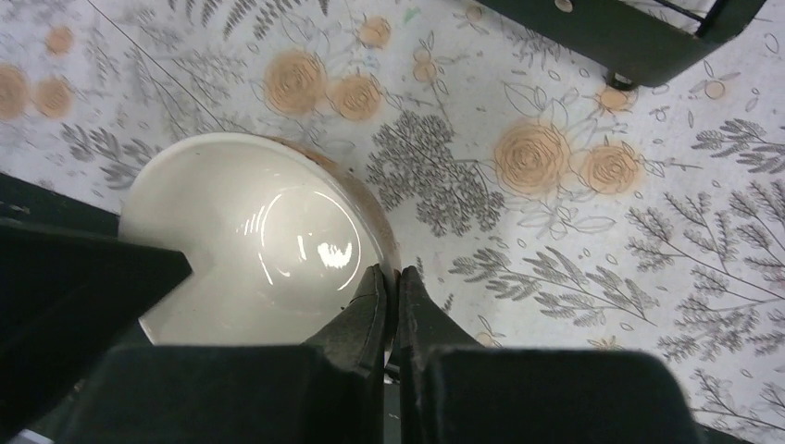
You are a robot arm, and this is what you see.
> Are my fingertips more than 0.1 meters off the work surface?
no
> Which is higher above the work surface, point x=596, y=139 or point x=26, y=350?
point x=26, y=350
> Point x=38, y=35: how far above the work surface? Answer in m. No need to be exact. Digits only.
0.00
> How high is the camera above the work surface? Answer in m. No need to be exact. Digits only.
0.23
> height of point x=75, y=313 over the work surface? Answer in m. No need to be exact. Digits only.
0.12
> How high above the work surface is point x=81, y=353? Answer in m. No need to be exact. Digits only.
0.12
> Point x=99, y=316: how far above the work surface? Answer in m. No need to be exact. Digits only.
0.11
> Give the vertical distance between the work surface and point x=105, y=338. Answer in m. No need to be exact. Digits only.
0.11
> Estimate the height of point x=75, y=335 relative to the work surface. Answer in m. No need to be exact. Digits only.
0.12
